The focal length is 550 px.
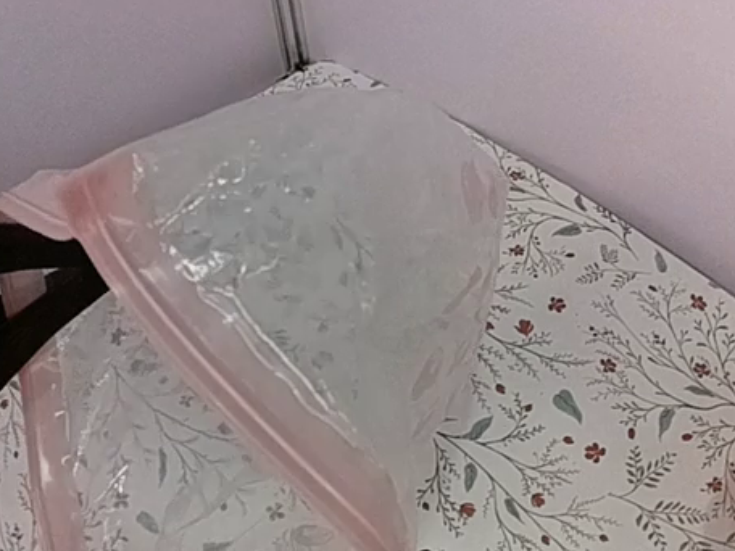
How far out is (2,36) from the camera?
0.488 m

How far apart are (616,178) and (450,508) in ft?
1.203

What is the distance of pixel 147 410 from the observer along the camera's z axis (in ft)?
1.462

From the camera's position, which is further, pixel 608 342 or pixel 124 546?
pixel 608 342

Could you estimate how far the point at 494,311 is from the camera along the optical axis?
474 millimetres

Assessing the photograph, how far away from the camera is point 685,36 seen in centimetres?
37.2

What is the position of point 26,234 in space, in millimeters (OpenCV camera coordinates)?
(-96, -12, 134)

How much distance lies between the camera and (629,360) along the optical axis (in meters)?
0.430

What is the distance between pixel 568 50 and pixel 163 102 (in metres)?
0.526

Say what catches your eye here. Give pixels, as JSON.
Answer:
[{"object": "bag", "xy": [310, 260]}, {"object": "zipper", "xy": [236, 395]}]

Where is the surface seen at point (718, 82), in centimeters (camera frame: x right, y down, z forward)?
(28.9, -16.3, 37.3)

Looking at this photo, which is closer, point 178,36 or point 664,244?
point 664,244

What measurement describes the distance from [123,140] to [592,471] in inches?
26.75

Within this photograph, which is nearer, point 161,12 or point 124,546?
point 124,546

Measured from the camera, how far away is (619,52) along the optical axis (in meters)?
0.433

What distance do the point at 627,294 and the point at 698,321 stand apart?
7.5 cm

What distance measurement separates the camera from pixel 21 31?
1.648 feet

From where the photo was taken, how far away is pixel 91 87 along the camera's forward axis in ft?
2.000
